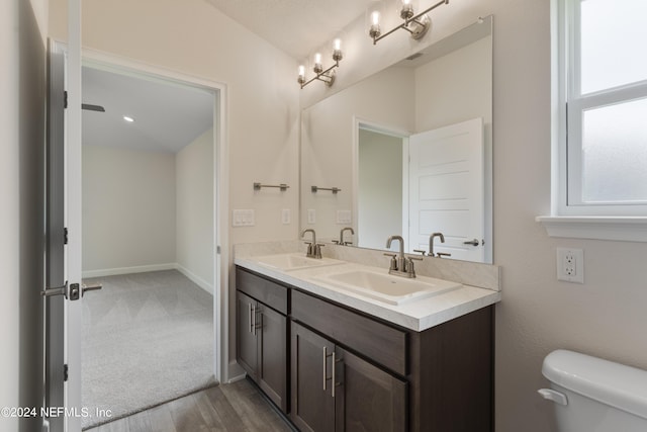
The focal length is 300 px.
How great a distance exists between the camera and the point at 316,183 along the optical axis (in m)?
2.42

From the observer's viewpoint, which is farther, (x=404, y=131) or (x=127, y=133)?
(x=127, y=133)

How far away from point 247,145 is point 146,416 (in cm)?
185

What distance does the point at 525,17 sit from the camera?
4.00 feet

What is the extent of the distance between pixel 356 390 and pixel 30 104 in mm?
1742

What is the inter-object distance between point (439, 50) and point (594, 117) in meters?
0.75

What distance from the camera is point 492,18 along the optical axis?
1.32m

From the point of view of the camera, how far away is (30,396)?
3.94 feet

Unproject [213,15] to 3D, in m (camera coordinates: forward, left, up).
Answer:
(2.13, 0.77, 1.41)

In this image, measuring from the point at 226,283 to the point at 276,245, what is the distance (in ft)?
1.55

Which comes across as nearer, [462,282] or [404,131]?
[462,282]

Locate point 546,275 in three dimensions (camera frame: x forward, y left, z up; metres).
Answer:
(1.18, -0.87, -0.23)

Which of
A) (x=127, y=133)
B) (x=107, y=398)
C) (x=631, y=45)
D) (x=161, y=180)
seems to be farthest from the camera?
(x=161, y=180)

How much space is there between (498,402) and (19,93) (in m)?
2.19

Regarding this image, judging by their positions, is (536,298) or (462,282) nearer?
(536,298)

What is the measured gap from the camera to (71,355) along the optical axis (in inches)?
41.0

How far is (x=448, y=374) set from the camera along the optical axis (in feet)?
3.64

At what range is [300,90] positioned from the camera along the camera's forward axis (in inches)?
101

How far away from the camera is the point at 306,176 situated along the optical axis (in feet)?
8.23

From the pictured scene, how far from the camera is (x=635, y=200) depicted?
1.03 m

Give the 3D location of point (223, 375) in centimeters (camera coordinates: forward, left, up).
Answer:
(217, 71, -114)

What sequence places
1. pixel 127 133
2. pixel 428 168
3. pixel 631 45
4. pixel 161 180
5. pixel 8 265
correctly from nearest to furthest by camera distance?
pixel 8 265
pixel 631 45
pixel 428 168
pixel 127 133
pixel 161 180

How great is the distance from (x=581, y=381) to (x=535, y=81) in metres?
1.07
